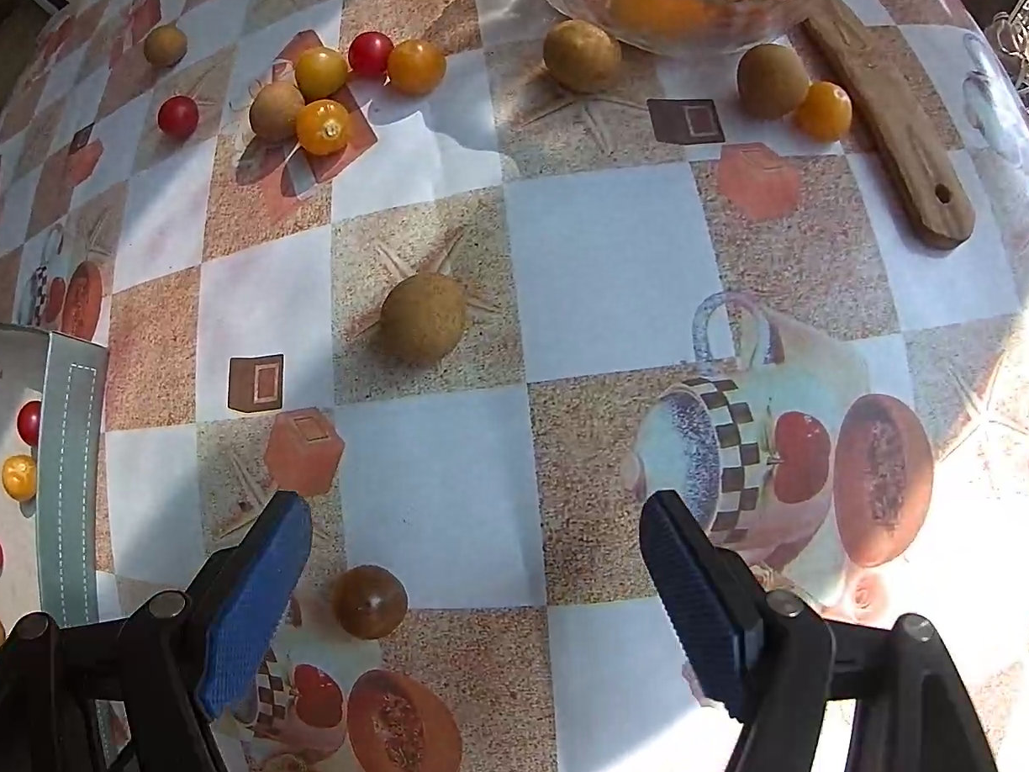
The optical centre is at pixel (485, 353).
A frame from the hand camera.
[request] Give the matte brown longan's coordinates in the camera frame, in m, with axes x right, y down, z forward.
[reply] (-0.014, -0.013, 0.140)
